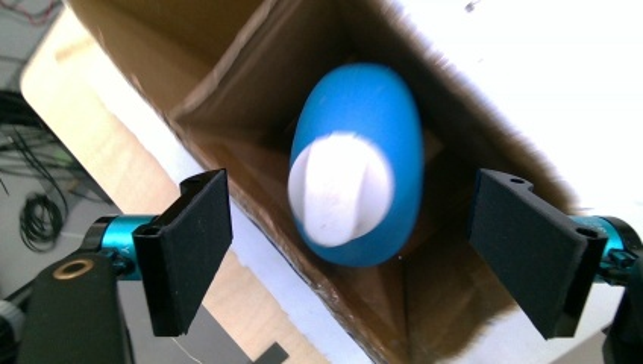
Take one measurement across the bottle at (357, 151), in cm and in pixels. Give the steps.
Actual span ≈ 8.3 cm
Endpoints: (351, 266), (363, 64)
Apparent span = √((363 − 351)² + (266 − 64)²) = 202 px
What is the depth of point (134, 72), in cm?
15.3
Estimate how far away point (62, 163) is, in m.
1.189
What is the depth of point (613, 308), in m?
0.257
